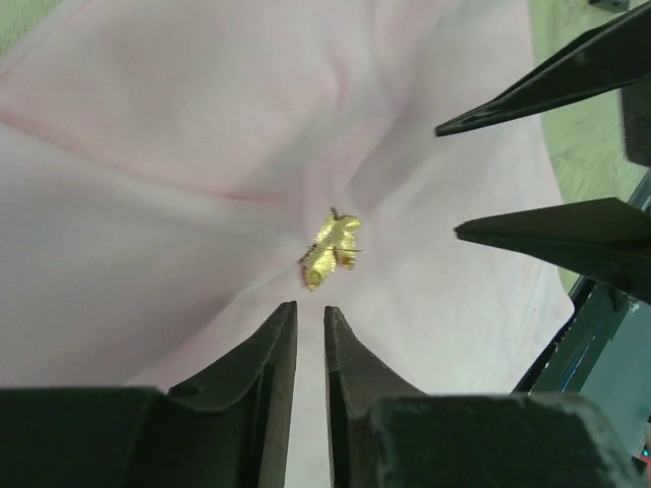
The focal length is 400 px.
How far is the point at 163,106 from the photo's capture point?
155mm

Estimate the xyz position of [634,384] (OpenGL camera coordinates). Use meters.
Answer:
(0.541, -0.246, -0.701)

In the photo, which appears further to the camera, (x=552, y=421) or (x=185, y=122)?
(x=185, y=122)

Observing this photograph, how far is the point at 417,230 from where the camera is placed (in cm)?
26.1

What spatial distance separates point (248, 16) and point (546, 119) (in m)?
0.284

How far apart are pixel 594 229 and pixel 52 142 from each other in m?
0.201

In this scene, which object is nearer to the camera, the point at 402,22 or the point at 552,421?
the point at 552,421

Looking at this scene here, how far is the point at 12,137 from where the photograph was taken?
12.8 centimetres

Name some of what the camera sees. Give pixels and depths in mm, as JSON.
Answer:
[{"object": "brooch", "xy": [331, 247], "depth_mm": 218}, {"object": "garment", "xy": [154, 153], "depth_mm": 156}]

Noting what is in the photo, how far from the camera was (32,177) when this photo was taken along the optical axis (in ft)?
0.436

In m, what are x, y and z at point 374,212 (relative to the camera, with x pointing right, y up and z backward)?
(0.025, 0.020, -0.235)

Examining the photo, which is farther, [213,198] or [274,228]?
[274,228]

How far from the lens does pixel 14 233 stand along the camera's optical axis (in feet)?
0.434

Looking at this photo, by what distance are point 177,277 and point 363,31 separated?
155mm

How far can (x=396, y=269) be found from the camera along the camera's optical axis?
25.5 centimetres

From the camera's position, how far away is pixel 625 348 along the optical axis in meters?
0.616

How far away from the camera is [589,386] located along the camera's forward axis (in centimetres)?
54.1

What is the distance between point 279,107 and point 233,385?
14.4cm
